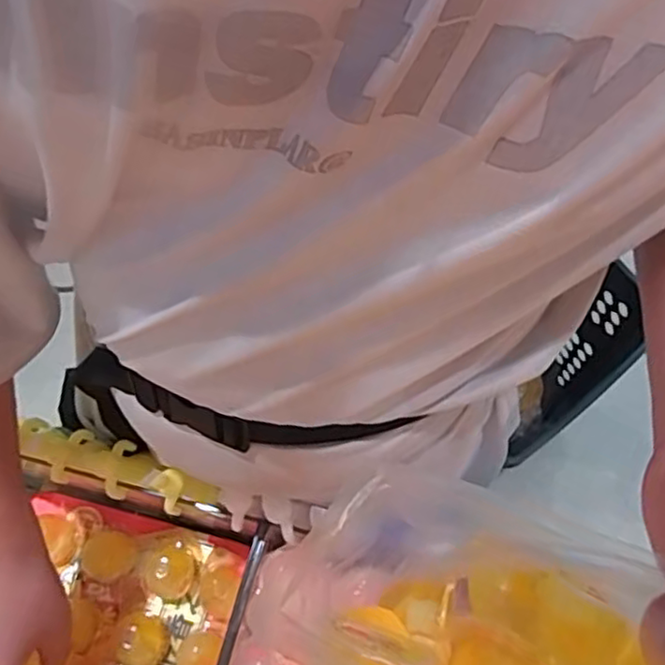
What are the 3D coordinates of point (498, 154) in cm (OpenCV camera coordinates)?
(5.4, -5.8, 21.1)

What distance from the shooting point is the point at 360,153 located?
0.706 ft

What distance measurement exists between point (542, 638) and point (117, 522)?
408 mm

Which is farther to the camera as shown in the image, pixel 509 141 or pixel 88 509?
pixel 88 509

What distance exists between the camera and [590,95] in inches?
7.68

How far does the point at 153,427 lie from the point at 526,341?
235 mm

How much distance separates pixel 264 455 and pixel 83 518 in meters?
0.313

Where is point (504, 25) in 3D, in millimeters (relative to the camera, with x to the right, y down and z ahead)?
(48, -87, 182)

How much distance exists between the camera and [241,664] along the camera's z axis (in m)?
0.465

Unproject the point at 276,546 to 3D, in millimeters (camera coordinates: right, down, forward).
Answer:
(-43, 162, 498)

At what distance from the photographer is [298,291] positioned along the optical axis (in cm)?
26.3

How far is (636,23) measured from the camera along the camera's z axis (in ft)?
0.586

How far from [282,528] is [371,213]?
13.05 inches

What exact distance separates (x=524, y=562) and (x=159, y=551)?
1.191ft

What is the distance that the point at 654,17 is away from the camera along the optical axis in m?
0.177

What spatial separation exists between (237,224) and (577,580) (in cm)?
23.9

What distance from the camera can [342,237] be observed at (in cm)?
23.9

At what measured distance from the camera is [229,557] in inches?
22.93

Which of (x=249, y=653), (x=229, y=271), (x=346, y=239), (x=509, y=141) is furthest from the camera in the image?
(x=249, y=653)

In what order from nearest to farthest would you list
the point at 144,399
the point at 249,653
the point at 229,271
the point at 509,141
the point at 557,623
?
the point at 509,141 < the point at 229,271 < the point at 557,623 < the point at 144,399 < the point at 249,653

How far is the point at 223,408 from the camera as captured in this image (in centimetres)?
33.6

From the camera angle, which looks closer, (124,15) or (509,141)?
(124,15)

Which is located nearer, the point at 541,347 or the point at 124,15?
the point at 124,15
